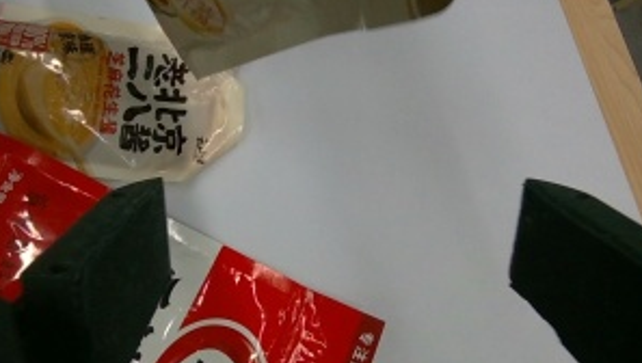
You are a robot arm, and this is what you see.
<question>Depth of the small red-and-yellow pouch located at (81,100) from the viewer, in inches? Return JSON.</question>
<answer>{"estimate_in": 9.2}</answer>
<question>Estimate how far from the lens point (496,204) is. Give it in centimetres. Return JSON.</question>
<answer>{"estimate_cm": 32.8}</answer>
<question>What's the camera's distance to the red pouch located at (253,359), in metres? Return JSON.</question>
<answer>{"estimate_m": 0.247}</answer>
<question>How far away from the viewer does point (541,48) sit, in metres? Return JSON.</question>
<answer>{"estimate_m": 0.373}</answer>
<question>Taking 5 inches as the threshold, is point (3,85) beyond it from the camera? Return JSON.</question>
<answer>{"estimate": true}</answer>
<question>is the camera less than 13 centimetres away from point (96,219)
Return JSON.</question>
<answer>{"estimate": true}</answer>
